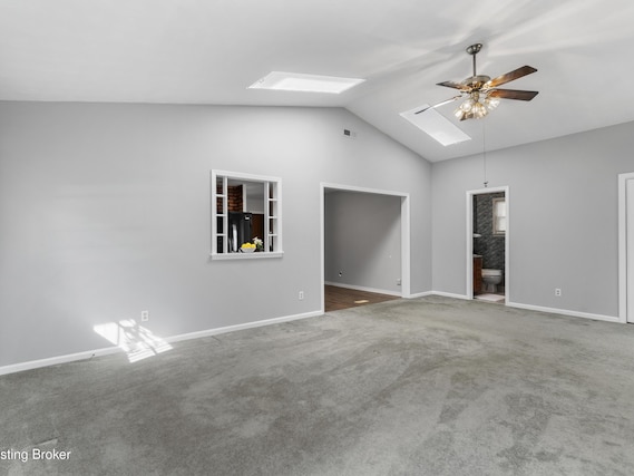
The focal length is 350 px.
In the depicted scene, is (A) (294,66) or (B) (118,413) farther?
(A) (294,66)

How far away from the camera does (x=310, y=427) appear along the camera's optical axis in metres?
2.25

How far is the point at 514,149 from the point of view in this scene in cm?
613

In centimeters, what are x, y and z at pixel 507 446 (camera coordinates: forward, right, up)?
(210, 110, -121)

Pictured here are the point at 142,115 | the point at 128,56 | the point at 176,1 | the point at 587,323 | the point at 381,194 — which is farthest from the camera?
the point at 381,194

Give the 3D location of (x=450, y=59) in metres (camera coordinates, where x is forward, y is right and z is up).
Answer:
(3.89, 1.44, 1.93)

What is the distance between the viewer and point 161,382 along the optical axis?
2.91 metres

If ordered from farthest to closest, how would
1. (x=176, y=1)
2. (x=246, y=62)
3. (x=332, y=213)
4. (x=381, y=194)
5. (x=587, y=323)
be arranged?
(x=332, y=213)
(x=381, y=194)
(x=587, y=323)
(x=246, y=62)
(x=176, y=1)

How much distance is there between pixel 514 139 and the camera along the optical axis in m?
5.90

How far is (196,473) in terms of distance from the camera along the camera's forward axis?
1.80 meters

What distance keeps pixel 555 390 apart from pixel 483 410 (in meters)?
0.79

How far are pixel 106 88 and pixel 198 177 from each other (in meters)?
1.30

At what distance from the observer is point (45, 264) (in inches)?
129

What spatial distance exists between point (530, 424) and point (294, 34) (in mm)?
3242

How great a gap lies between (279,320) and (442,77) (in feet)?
12.4

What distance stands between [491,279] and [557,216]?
2243 millimetres

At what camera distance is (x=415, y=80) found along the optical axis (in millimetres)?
4476

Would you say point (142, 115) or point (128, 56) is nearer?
point (128, 56)

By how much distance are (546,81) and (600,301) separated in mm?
3207

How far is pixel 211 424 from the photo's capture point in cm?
228

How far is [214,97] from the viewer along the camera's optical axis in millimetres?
4018

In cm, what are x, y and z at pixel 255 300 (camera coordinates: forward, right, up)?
(472, -83, -84)
